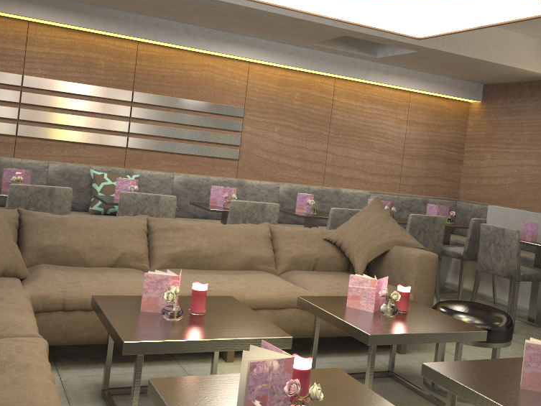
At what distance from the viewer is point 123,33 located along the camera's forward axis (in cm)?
534

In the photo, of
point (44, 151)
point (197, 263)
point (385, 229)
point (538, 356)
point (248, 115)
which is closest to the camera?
point (538, 356)

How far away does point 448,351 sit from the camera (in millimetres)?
4052

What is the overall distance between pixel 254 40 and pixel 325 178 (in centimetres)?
161

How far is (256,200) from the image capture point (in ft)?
19.8

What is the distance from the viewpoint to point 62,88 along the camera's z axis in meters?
5.35

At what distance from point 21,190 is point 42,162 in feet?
4.50

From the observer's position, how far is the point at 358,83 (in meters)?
6.57

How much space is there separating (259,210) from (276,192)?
1.52 metres

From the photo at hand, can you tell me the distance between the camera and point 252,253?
152 inches

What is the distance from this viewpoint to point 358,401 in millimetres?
1916

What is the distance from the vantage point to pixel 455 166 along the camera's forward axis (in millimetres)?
7241

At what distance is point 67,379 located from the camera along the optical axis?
2.95m

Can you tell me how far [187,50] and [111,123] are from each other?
964 mm

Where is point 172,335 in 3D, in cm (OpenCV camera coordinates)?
(-36, 48, 237)

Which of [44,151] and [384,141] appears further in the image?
[384,141]

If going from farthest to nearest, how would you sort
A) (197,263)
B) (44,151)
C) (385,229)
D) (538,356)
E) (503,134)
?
(503,134) > (44,151) > (385,229) > (197,263) > (538,356)

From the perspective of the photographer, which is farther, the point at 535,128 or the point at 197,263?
the point at 535,128

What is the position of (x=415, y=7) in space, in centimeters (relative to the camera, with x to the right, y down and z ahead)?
(71, -95, 303)

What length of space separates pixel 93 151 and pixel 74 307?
2.78 metres

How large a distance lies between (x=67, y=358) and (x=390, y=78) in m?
4.49

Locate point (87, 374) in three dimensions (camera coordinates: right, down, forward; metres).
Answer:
(-0.85, 0.79, 3.04)

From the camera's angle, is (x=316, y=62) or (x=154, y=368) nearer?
(x=154, y=368)
